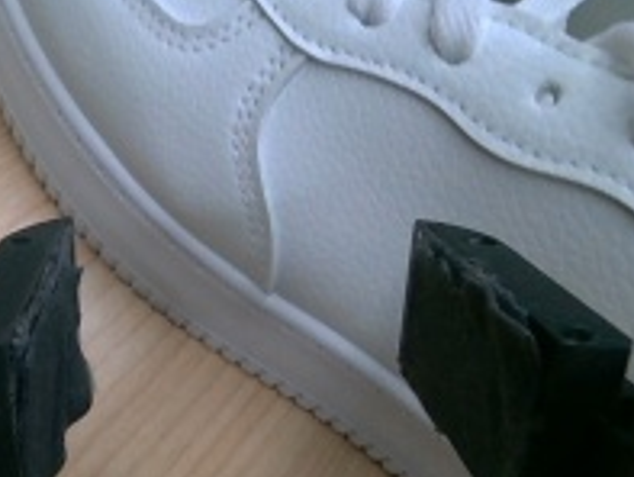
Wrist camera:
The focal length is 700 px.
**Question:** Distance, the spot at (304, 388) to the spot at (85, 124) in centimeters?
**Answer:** 7.6

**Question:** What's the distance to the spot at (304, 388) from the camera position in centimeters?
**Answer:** 16.0

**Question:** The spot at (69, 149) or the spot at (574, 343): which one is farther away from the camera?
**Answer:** spot at (69, 149)

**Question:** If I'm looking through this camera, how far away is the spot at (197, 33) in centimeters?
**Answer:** 13.3

